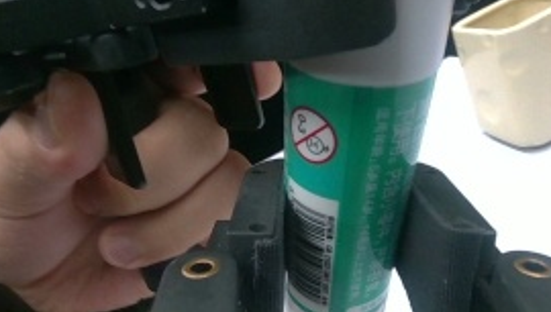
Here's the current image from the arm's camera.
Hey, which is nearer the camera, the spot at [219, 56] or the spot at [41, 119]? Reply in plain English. Between the spot at [219, 56] and the spot at [41, 119], the one that comes first in depth is the spot at [219, 56].
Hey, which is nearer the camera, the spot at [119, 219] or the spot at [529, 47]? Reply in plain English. Between the spot at [119, 219] and the spot at [529, 47], the one that comes first in depth is the spot at [119, 219].
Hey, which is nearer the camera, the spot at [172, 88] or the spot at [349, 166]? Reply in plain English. Between the spot at [172, 88] and the spot at [349, 166], the one that comes first in depth is the spot at [349, 166].
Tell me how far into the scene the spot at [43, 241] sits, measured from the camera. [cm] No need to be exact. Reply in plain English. The depth of the spot at [43, 241] is 15 centimeters.
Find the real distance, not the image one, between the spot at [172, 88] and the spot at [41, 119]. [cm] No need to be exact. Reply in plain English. The spot at [172, 88] and the spot at [41, 119] sit about 5 centimeters from each other.
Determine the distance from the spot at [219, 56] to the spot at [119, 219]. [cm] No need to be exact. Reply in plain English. Taking depth into account, the spot at [219, 56] and the spot at [119, 219] are 11 centimeters apart.
